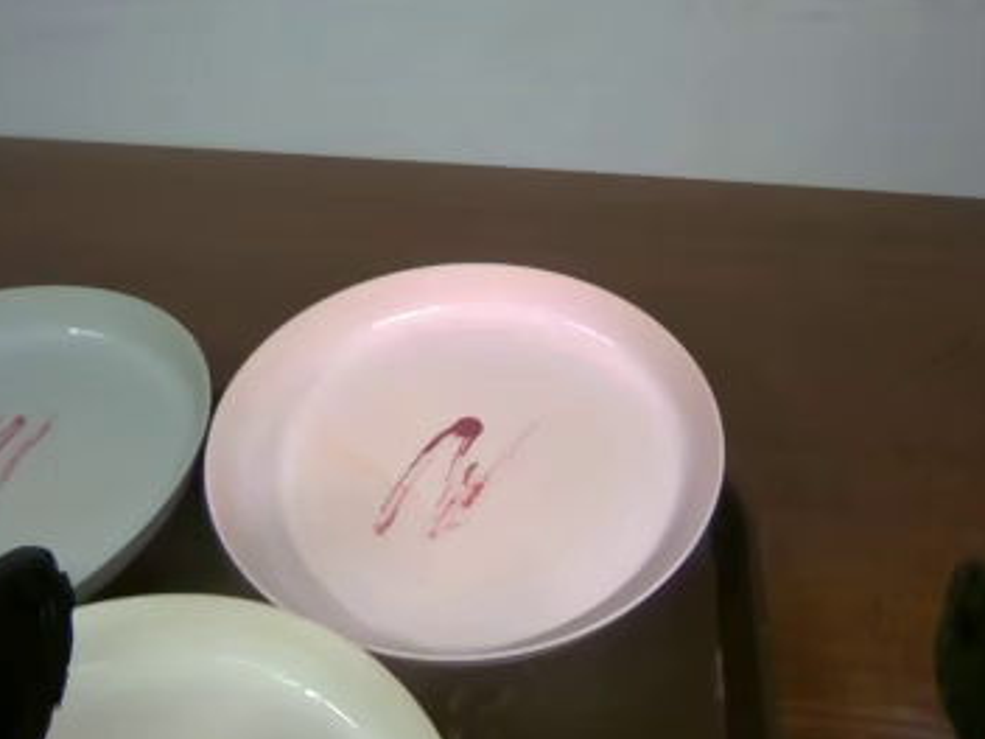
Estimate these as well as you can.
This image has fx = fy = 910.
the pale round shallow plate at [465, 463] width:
7.2 in
